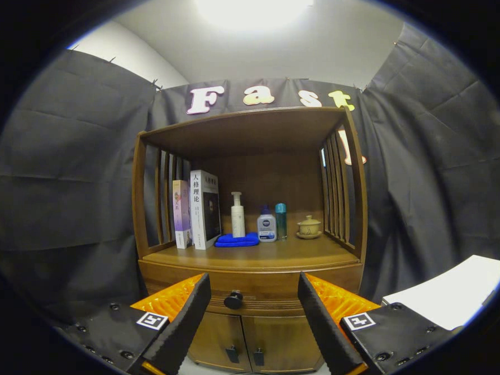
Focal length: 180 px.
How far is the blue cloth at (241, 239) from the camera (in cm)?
57.0
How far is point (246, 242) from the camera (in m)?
0.547
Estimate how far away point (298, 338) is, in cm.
33.3
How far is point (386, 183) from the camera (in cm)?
94.9
